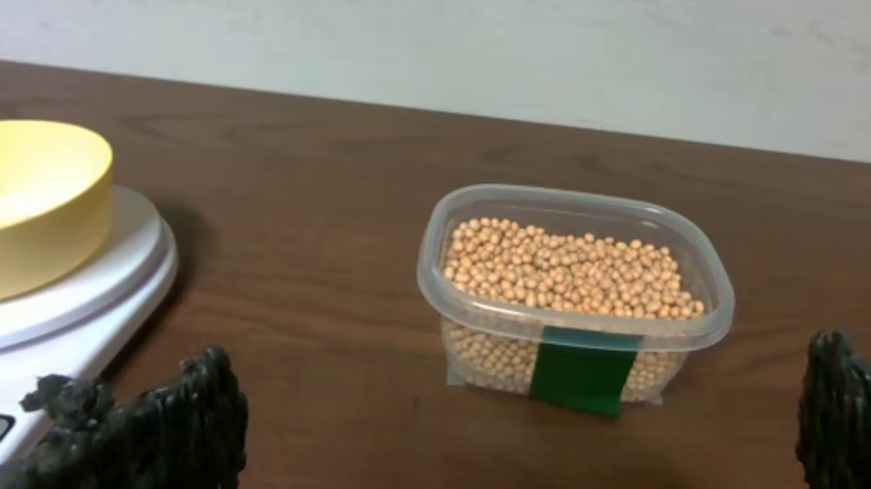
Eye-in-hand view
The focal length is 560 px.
- gripper has to go right for the white scale @ <58, 330>? Write 1 for yes and 0 for no.
- 0
- In this picture, the pale yellow bowl @ <35, 163> is left of the gripper or right? Use a full sentence.
- To bring the tool in line with the pale yellow bowl @ <35, 163>, nudge it left.
- How far should the end effector advance along its axis to be level with the pale yellow bowl @ <35, 163>? In centimetres, please. Use a full sentence.
- Measured along the approach axis, the fingertips are short of the pale yellow bowl @ <35, 163> by 22.3 cm.
